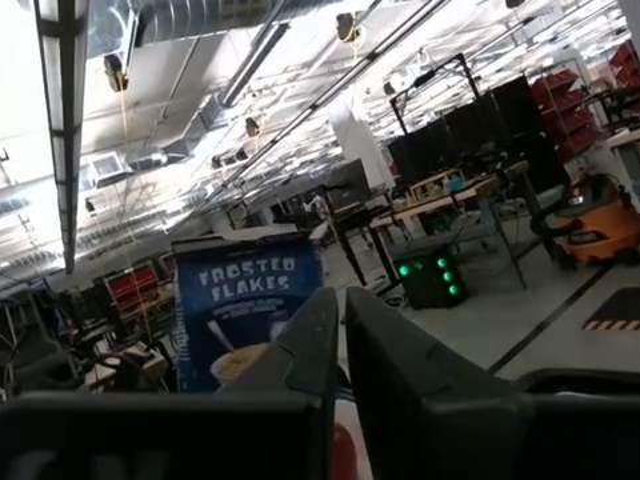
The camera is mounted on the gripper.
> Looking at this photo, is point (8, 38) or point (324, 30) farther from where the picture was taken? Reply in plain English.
Point (324, 30) is further.
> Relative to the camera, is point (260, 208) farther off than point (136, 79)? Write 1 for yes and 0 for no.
1
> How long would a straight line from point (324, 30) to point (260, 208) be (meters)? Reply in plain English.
Straight line: 2.17 m.
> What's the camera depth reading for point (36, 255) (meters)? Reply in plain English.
4.77 m, roughly.
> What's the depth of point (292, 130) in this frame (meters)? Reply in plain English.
Roughly 5.33 m.
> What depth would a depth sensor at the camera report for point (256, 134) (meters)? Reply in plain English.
About 5.28 m from the camera.
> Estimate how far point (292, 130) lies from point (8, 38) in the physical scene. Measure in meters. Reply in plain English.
That's roughly 3.34 m.
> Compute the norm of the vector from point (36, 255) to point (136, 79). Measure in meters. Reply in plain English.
I'd say 2.43 m.
